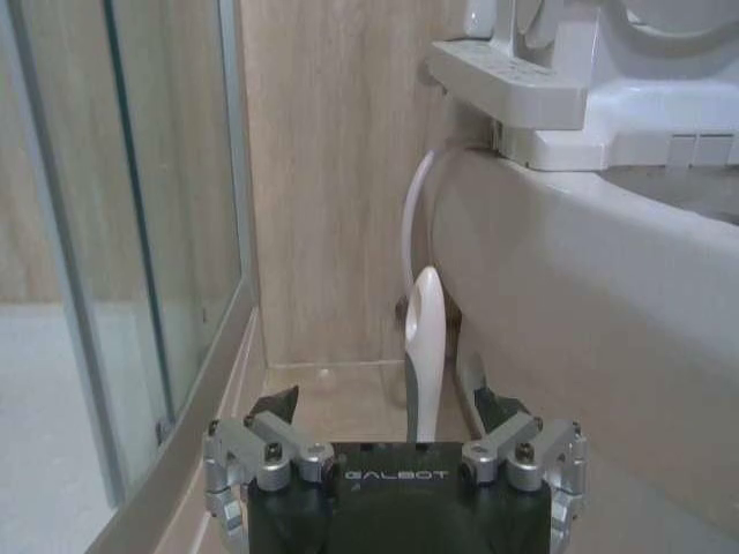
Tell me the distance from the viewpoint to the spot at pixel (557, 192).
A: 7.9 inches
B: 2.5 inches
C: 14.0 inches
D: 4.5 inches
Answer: C
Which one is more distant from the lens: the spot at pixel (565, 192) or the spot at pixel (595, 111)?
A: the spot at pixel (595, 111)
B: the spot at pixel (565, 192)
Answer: A
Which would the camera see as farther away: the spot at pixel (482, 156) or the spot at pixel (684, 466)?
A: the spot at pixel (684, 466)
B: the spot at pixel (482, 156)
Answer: B
